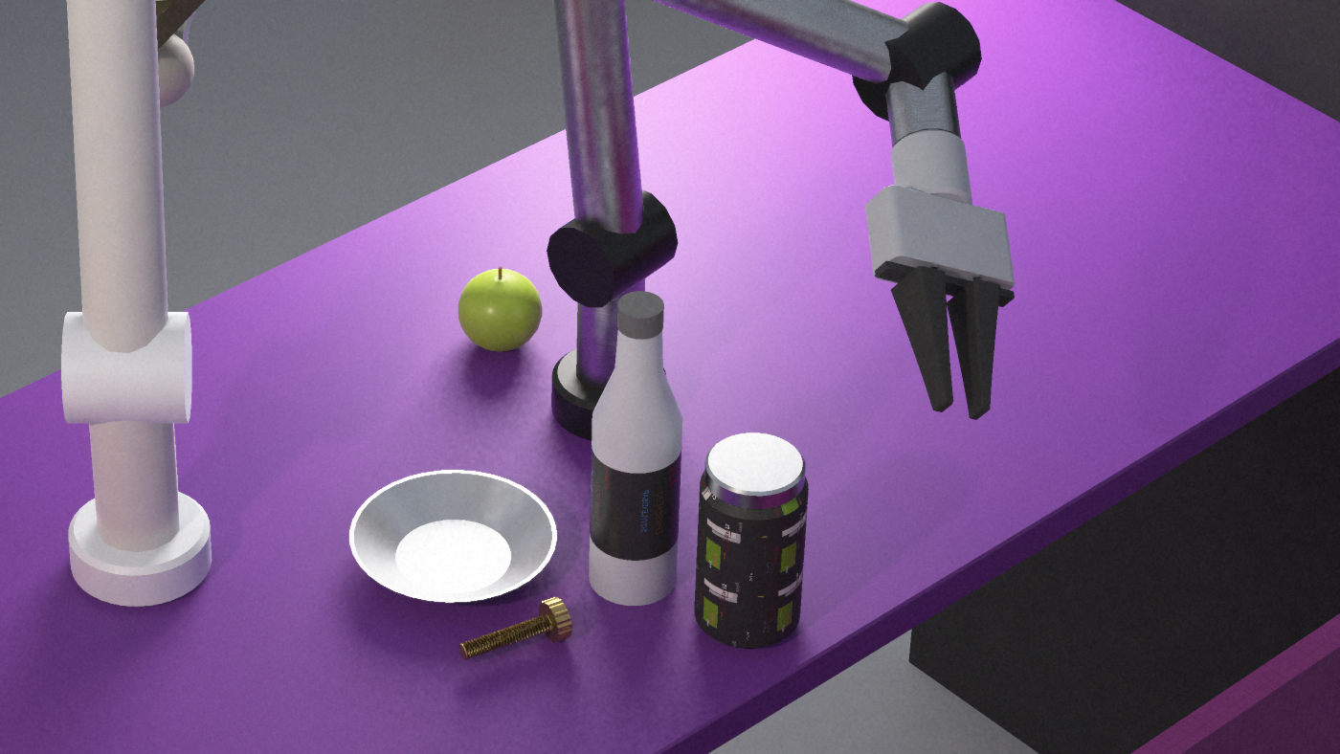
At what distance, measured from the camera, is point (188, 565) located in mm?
2567

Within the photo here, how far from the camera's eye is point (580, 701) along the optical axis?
2511mm

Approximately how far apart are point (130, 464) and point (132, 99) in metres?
0.26

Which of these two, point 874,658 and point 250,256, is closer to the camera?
point 874,658

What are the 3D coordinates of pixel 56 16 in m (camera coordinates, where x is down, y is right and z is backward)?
(-0.450, -0.765, -4.766)

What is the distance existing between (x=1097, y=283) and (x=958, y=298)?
1.183 feet

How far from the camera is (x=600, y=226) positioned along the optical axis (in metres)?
2.64

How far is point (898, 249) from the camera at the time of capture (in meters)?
2.54

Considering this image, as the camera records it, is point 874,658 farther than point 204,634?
Yes

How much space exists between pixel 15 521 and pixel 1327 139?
111.1cm

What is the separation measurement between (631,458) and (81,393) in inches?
14.18

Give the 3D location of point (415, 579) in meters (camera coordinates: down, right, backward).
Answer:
(0.138, -0.173, -2.599)

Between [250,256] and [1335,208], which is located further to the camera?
[250,256]

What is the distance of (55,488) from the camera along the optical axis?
8.765ft

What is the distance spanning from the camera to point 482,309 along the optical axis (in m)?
2.78

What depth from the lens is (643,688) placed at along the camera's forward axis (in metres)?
2.52

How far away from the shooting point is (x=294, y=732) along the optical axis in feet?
8.13
